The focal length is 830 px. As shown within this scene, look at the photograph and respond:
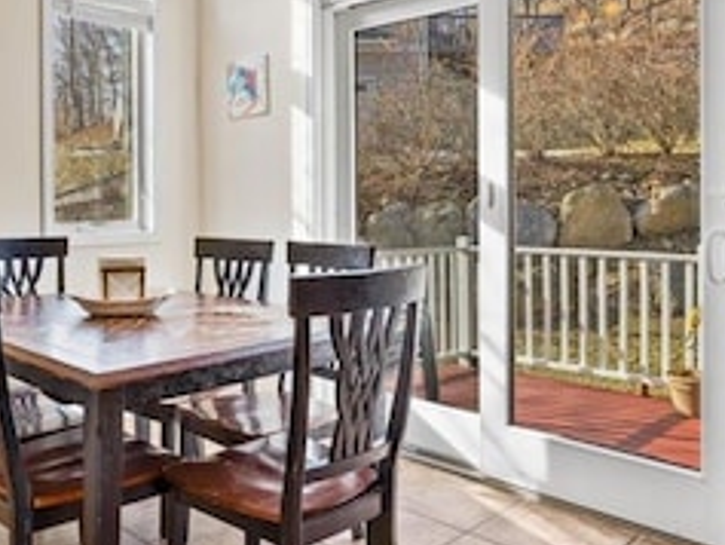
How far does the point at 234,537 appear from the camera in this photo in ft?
9.34

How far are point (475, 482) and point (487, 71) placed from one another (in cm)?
162

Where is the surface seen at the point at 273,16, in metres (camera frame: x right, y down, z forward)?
(-0.45, -1.28, 3.99)

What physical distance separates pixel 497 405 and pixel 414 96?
4.45 feet

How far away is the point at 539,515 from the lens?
311 cm

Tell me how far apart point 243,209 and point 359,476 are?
237 cm

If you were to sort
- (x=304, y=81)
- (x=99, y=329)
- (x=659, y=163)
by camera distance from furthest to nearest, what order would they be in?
(x=304, y=81) → (x=659, y=163) → (x=99, y=329)

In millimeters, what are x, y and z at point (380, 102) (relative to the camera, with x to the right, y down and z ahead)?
(73, -798, 3782)

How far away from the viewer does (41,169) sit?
3726 millimetres

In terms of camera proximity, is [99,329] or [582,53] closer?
[99,329]

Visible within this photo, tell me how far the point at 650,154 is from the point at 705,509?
116 centimetres

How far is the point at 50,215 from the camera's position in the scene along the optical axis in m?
3.81

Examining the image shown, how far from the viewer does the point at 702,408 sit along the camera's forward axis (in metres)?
2.85

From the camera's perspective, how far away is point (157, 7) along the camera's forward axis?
4.21m

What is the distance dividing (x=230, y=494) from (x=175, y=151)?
2.72m

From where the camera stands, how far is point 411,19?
360 centimetres

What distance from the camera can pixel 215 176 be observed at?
4.38 meters

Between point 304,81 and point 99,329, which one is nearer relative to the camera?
point 99,329

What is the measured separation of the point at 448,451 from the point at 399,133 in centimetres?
139

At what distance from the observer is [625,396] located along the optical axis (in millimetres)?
3300

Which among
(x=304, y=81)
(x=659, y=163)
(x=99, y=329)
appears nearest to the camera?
(x=99, y=329)

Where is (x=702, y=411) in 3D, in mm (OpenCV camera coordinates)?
(1078, 429, 2847)

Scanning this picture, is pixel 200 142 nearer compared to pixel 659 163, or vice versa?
pixel 659 163
